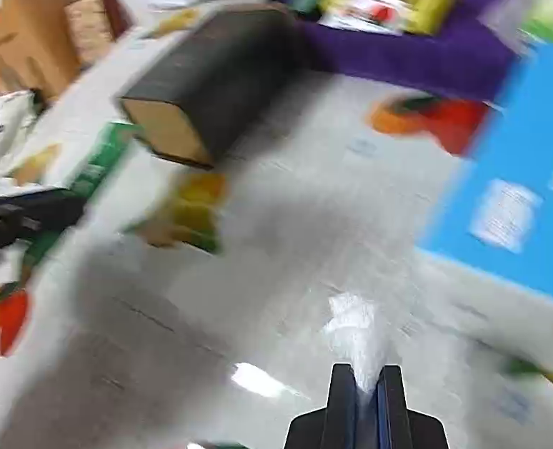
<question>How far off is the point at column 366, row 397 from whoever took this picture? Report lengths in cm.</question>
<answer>10.7 cm</answer>
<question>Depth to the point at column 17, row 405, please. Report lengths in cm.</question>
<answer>23.8 cm</answer>
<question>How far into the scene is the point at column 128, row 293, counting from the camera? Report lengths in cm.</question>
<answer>25.5 cm</answer>
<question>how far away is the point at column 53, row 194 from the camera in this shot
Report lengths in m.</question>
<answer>0.236 m</answer>
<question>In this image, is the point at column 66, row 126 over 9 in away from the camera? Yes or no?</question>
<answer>Yes</answer>
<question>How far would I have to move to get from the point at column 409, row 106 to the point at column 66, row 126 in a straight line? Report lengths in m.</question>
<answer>0.369 m</answer>
